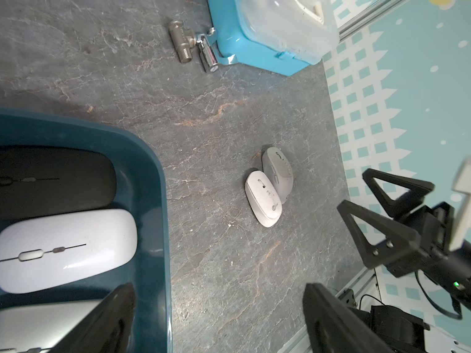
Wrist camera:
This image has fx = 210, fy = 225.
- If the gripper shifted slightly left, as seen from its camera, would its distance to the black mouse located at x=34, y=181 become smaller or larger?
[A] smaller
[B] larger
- A
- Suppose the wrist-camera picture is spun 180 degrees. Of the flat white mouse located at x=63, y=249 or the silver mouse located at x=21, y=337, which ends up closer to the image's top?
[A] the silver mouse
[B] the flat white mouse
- A
